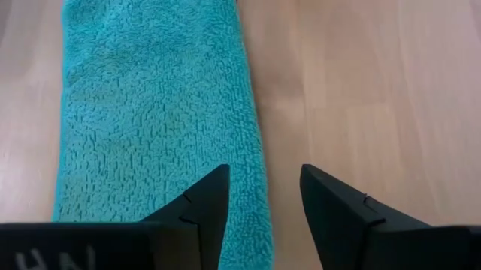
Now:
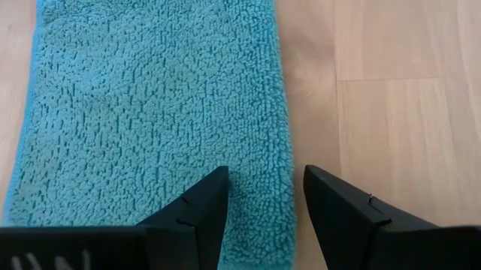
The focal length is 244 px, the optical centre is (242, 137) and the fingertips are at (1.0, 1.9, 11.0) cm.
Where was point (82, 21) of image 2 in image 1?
[97, 80]
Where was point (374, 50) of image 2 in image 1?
[335, 83]
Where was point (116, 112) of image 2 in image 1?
[130, 151]
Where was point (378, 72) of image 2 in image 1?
[339, 101]
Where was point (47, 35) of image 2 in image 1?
[72, 94]
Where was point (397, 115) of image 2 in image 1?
[356, 134]
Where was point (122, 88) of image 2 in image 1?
[132, 131]
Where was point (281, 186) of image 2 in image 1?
[258, 202]
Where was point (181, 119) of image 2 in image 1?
[180, 153]
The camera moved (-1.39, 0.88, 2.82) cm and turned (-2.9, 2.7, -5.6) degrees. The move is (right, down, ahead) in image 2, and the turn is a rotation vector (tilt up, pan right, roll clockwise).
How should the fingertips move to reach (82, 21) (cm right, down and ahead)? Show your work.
Match in image 1: (97, 80)
Lens distortion: small
With the camera's turn undone = (97, 80) rotated by (2.9, -2.7, 5.6) degrees = (86, 50)
Parallax in y = 50 - 21 = 29 px
Pixels from centre = 50 - 137 = -87 px
Depth = (focal length * move down - pixels from centre * move ahead) / parallax = (244 * 0.88 - (-87) * 2.82) / 29 = (214.72 - (-245.34)) / 29 = 460.06 / 29 = 15.9 cm
Right of the camera ~ -10.6 cm
Down from the camera ~ -7.7 cm
Offset = (right, down, depth) - fingertips = (-10.6, -7.7, 15.9) - (1.0, 1.9, 11.0) = (-11.6, -9.6, 4.9) cm
Between the fingers? no
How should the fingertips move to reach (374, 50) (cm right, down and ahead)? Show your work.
Match in image 1: (335, 83)
Lens distortion: small
With the camera's turn undone = (335, 83) rotated by (2.9, -2.7, 5.6) degrees = (328, 80)
Parallax in x = 328 - 374 = -46 px
Pixels from centre = 328 - 242 = 86 px
Depth = (focal length * move right - pixels from centre * move ahead) / parallax = (244 * (-1.39) - 86 * 2.82) / (-46) = (-339.16 - 242.52) / (-46) = -581.68 / (-46) = 12.6 cm
Right of the camera = (x - centre x) * depth / focal length = (374 - 242) * 12.6 / 244 = 6.8 cm
Down from the camera = (y - centre y) * depth / focal length = (50 - 137) * 12.6 / 244 = -4.5 cm
Offset = (right, down, depth) - fingertips = (6.8, -4.5, 12.6) - (1.0, 1.9, 11.0) = (5.8, -6.4, 1.6) cm
Between the fingers? no
